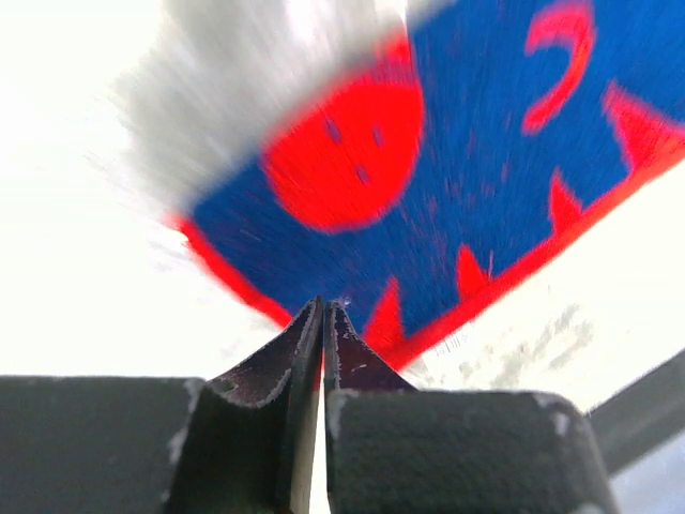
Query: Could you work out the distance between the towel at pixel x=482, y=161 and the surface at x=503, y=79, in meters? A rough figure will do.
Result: 0.03m.
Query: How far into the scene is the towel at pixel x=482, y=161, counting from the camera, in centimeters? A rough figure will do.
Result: 17cm.
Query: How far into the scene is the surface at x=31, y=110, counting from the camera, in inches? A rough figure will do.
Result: 5in.
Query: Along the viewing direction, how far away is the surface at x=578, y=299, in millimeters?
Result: 236mm.
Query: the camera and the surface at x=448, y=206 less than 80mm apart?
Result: No.
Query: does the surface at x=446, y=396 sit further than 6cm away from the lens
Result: No.
